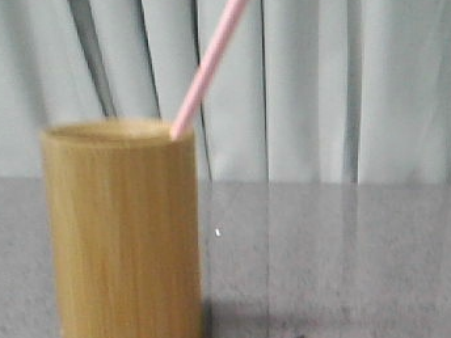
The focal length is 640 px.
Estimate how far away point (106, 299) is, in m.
0.34
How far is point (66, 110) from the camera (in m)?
0.78
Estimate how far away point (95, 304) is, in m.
0.34
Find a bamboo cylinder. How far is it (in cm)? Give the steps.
Pixel: (121, 181)
Endpoints: (54, 255), (197, 246)
Apparent span = √((197 − 54)² + (255 − 246)²) = 143 px
Actual span ≈ 7.5 cm
Distance = focal length × actual span ÷ apparent span = 640 × 7.5 ÷ 143 = 33.6 cm
